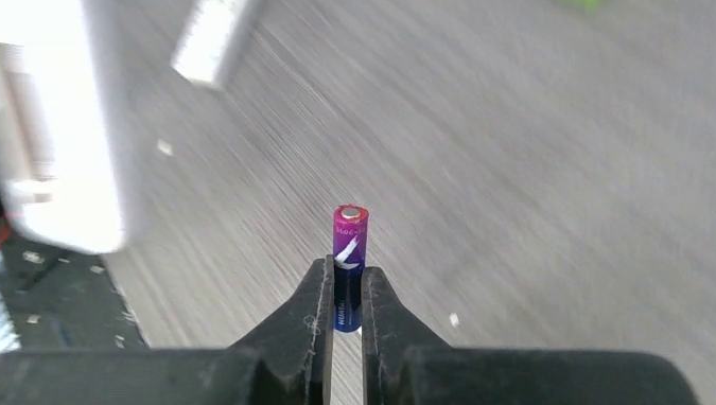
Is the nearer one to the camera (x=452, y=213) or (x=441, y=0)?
(x=452, y=213)

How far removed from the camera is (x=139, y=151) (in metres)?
0.402

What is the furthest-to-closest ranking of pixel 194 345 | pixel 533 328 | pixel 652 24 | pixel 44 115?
pixel 194 345 > pixel 652 24 > pixel 533 328 > pixel 44 115

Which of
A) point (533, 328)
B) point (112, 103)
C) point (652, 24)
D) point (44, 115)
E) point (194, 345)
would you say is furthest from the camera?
point (112, 103)

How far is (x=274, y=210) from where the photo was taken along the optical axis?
1.124ft

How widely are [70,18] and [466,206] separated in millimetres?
232

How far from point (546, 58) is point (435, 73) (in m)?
0.074

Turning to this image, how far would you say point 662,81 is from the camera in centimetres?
28.2

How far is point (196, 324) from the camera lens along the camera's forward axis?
1.107 feet

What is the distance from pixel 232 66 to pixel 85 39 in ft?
0.868

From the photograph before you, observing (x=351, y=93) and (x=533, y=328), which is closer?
(x=533, y=328)

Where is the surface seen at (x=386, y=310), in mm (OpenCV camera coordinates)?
(6, 24, 100)

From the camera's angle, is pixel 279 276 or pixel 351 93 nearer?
pixel 279 276

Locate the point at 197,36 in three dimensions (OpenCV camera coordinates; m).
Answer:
(-0.133, -0.138, 0.385)

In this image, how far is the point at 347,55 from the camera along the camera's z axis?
0.360 meters

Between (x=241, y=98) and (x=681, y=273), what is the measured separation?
0.330 meters

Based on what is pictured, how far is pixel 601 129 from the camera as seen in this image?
285mm

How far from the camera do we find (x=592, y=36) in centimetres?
30.3

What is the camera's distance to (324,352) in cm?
8.4

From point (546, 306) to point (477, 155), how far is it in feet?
0.346

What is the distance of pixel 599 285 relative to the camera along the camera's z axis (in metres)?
0.262

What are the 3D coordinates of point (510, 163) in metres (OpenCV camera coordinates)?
(0.099, -0.025, 0.297)

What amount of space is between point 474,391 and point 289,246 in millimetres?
305
